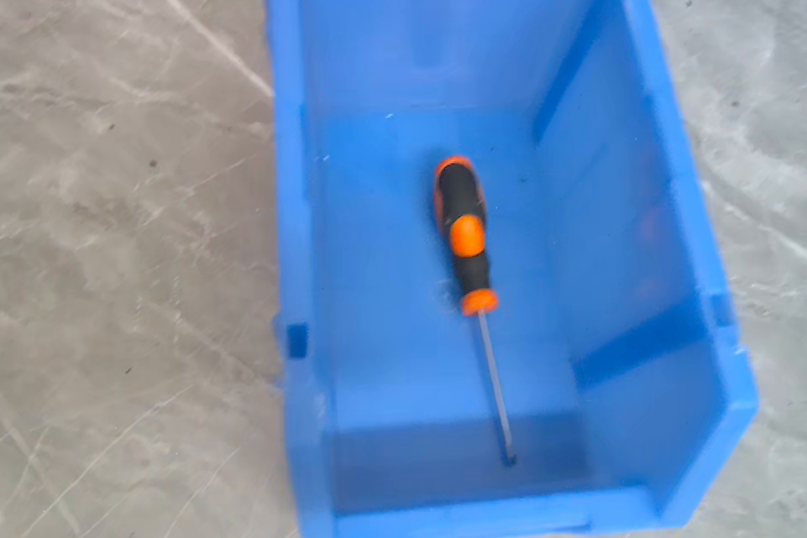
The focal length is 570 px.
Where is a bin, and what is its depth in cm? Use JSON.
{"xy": [463, 28], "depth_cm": 28.5}
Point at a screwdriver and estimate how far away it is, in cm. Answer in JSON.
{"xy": [458, 192], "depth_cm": 29.6}
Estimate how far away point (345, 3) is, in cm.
26.4
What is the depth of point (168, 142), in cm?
32.5
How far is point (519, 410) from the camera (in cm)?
29.2
